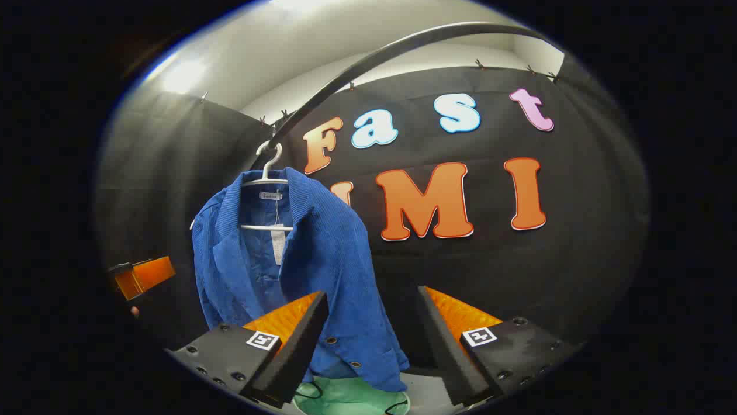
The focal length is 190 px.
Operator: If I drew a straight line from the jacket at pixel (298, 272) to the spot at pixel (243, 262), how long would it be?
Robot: 10.2 cm
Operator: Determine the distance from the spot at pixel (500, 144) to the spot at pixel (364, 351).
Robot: 83.3 cm
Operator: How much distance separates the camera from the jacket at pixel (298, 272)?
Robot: 28.4 cm
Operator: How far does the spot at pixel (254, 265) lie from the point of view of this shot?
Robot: 32.8 cm
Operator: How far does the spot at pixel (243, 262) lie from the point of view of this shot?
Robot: 25.5 cm
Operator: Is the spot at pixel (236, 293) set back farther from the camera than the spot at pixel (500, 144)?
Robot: No
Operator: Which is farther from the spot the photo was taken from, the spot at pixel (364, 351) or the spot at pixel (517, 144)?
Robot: The spot at pixel (517, 144)
